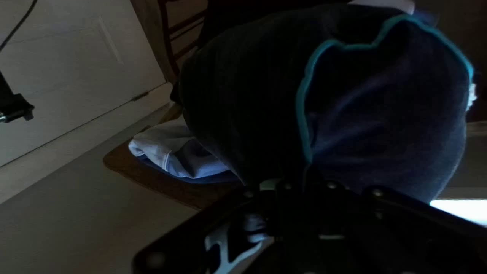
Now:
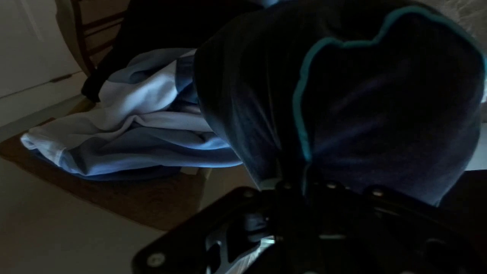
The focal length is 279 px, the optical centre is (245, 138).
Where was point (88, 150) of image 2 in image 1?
[191, 152]
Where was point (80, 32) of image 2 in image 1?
[167, 36]
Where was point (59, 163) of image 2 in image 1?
[166, 168]
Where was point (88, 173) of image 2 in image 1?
[196, 176]
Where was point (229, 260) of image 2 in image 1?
on the gripper
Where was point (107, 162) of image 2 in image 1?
[213, 162]
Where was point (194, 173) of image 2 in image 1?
hidden
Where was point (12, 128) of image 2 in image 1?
[105, 145]
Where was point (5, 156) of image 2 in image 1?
[111, 166]
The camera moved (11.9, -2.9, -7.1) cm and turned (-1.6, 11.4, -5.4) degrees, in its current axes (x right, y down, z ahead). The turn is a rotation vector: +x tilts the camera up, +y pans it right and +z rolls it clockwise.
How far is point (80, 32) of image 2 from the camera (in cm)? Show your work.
Same point in image 1: (167, 36)
Lens distortion: small
Without the rotation = (167, 36) rotated by (1.6, -11.4, 5.4) degrees = (113, 8)
Shift in x = 113 - 80 = 33 px
Pixels from centre = 113 - 245 = -132 px
Depth = (focal length × move right - pixels from centre × move ahead) / shift = (279 × 11.9 - (-132) × (-7.1)) / 33 = (3320.1 - 937.2) / 33 = 2382.9 / 33 = 72.2 cm
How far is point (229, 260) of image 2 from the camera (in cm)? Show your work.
Same point in image 1: it moves with the camera, so can't triangulate
Estimated depth ≈ 11.0 cm
